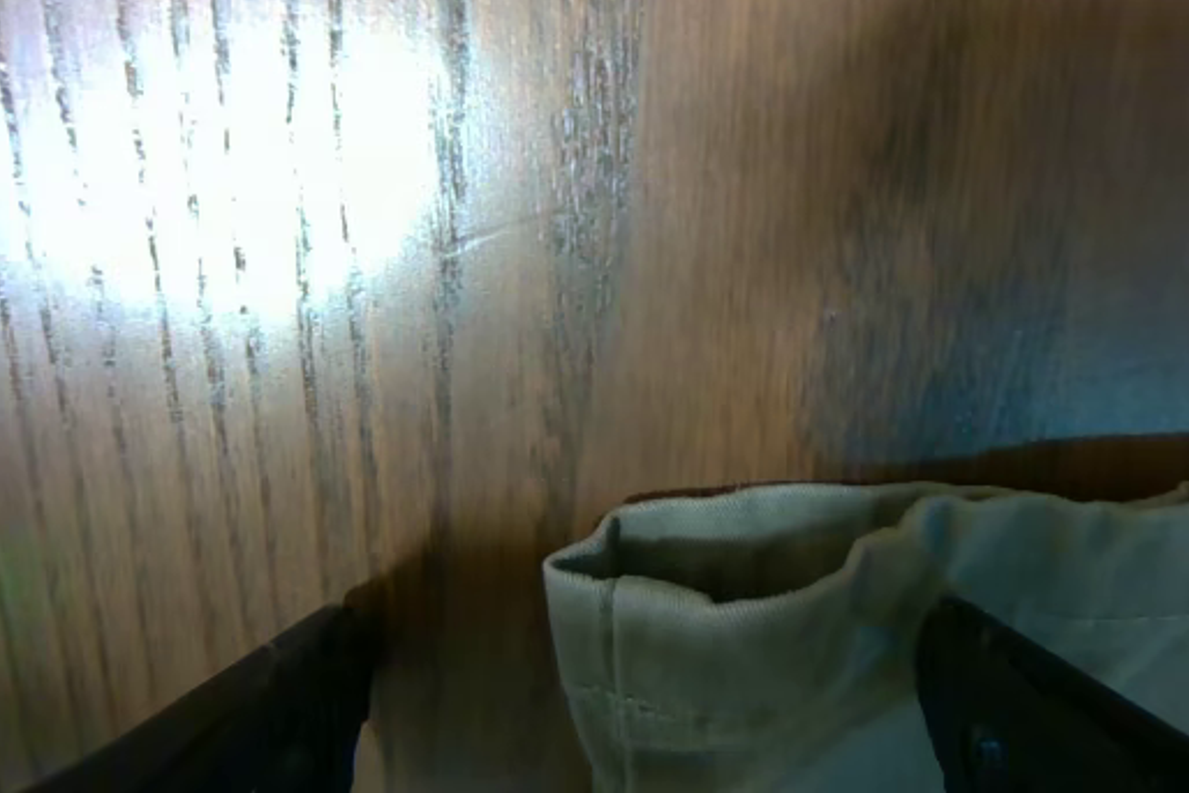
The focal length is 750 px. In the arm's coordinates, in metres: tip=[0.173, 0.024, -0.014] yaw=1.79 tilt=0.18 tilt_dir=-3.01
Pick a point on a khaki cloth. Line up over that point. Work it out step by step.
Khaki cloth: pixel (739, 599)
Where the gripper would land: (638, 643)
Offset right in the image ≈ 0.012 m
Offset up in the image ≈ 0.009 m
Image right, in the arm's axes = (cos(yaw), sin(yaw)) = (cos(1.79), sin(1.79)) = (-0.217, 0.976)
Image up, in the arm's axes = (-sin(yaw), cos(yaw)) = (-0.976, -0.217)
Move = offset right × image right + offset up × image up = 0.012 × (-0.217, 0.976) + 0.009 × (-0.976, -0.217) = (-0.011, 0.010) m
New position = tip + move = (0.173, 0.024) + (-0.011, 0.010) = (0.162, 0.034) m
Distance to move = √((-0.011)² + 0.010²) = 0.015 m
Already lined up (within 0.02 m)? 0.015 < 0.02, so yes
